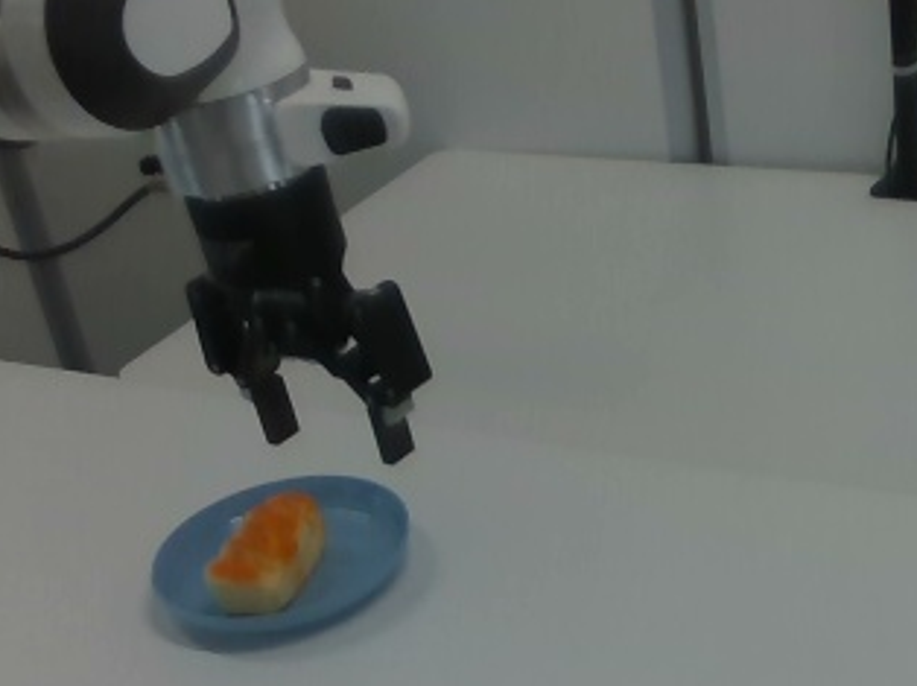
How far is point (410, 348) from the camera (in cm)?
95.5
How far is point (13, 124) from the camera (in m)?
0.814
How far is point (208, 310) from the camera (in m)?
1.003
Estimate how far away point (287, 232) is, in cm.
92.2
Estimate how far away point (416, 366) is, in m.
0.960
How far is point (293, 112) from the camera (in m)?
0.891
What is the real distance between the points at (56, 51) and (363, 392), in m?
0.255
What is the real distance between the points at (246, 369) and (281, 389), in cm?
3.1
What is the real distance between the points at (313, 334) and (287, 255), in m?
0.049
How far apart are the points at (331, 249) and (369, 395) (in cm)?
8.0
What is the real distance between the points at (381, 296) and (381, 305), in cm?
0.5
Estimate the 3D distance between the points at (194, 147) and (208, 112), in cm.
2.1
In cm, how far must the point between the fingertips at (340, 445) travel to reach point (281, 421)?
4.5
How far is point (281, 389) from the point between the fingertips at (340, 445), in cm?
5.2
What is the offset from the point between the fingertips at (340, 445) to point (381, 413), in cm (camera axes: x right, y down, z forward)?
3.1, -1.5, -4.8
